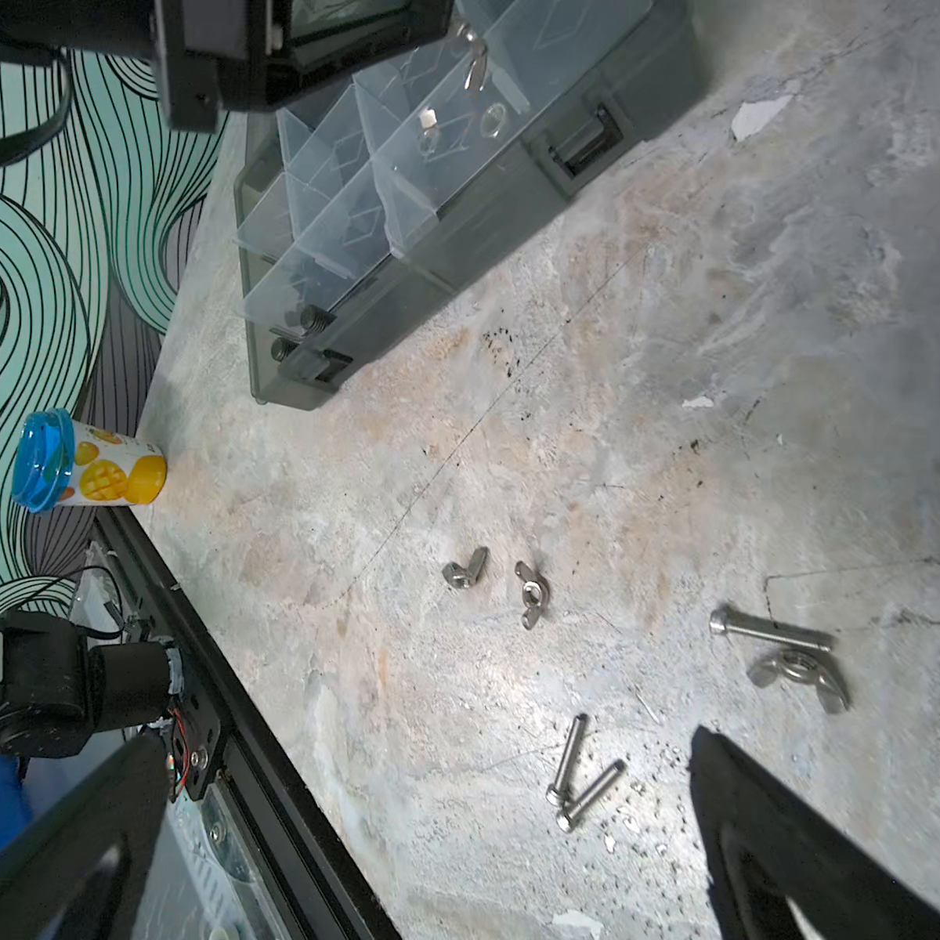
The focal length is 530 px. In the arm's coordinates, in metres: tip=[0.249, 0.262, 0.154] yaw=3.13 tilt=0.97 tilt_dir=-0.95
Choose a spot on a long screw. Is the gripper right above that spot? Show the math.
Long screw: at (580, 719)
Going straight down, the gripper lands at: (672, 689)
Offset right in the image: about -0.038 m
Offset up in the image: about -0.014 m
Image right, in the arm's axes = (cos(yaw), sin(yaw)) = (cos(3.13), sin(3.13)) = (-1.000, 0.012)
Image up, in the arm's axes = (-sin(yaw), cos(yaw)) = (-0.012, -1.000)
Move = offset right * image right + offset up * image up = -0.038 * (-1.000, 0.012) + (-0.014) * (-0.012, -1.000) = (0.038, 0.014) m
Target = tip + move = (0.249, 0.262) + (0.038, 0.014) = (0.287, 0.276) m
Distance to move = sqrt(0.038^2 + 0.014^2) = 0.040 m
Lined up (within 0.02 m)? 0.040 >= 0.02, so no
